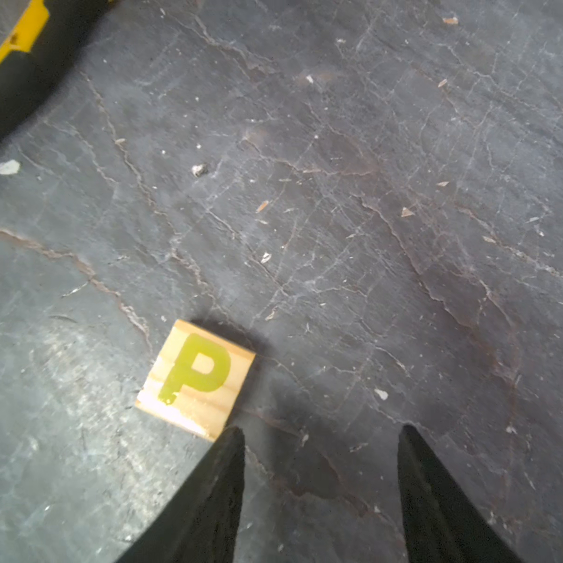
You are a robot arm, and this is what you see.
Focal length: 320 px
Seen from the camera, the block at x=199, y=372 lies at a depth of eleven centimetres.
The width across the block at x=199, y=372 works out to three centimetres.
